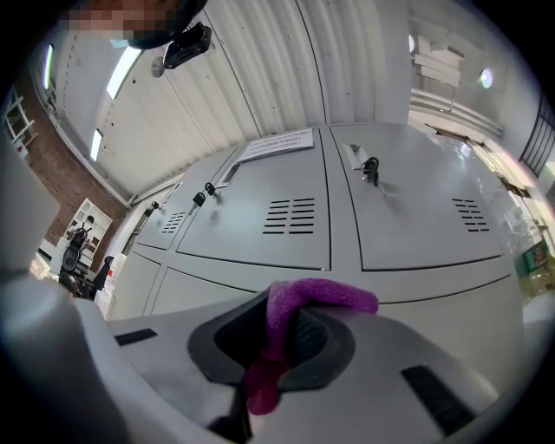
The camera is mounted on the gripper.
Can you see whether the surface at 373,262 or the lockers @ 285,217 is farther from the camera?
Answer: The lockers @ 285,217.
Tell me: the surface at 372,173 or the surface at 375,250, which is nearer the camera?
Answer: The surface at 375,250.
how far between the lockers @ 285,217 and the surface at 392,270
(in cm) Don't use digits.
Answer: Fourteen centimetres.
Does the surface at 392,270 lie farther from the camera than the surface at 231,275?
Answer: No.
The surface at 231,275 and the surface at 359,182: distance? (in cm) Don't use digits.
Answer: Twenty-two centimetres.
